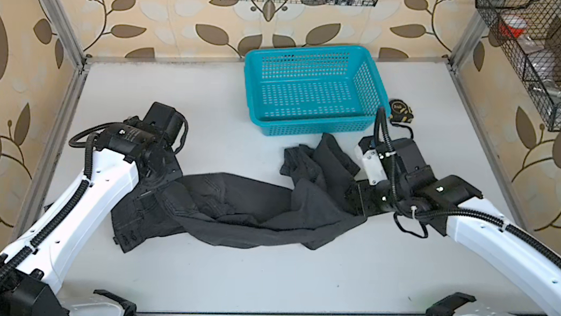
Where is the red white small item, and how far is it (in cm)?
(513, 28), 82.3 cm
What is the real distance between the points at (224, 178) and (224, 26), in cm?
46.1
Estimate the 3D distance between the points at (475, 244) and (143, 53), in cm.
99.9
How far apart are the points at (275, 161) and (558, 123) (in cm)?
57.3
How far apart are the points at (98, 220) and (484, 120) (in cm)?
110.0
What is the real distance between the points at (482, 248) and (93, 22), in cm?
107.3
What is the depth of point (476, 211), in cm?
53.2
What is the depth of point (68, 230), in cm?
45.1
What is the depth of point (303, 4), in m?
1.12
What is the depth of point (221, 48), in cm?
122.9
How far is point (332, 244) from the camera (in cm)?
83.4
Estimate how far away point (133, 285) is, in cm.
84.4
